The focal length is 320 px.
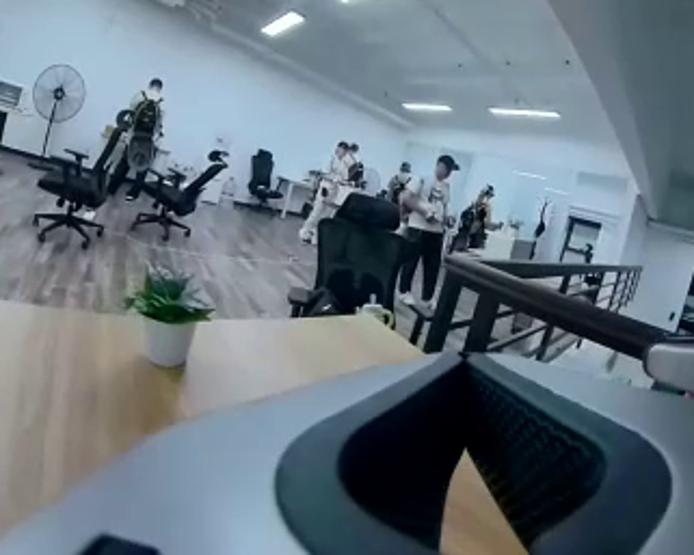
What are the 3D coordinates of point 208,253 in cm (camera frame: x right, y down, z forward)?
(-143.5, -20.2, 353.7)

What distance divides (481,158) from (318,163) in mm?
3276

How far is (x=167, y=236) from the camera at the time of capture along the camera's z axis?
3.569 meters

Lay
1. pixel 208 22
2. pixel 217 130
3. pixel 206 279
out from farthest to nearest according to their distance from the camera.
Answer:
pixel 217 130
pixel 208 22
pixel 206 279

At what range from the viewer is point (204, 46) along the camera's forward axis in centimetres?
458.1

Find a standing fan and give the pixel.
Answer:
(57,93)

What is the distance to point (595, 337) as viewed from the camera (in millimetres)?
635

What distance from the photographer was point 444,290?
1006mm

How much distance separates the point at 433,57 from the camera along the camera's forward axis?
457.3 cm

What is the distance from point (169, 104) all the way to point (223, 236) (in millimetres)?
2504

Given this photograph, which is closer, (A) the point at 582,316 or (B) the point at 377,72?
(A) the point at 582,316

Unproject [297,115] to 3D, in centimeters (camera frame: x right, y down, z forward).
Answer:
(-109.1, -297.8, 590.9)

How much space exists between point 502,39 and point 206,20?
15.038ft

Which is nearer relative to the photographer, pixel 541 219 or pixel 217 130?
pixel 541 219

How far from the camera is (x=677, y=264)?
4379 millimetres

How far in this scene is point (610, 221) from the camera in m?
4.201

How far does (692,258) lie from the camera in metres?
4.162

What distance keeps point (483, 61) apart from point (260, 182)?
4.487 meters
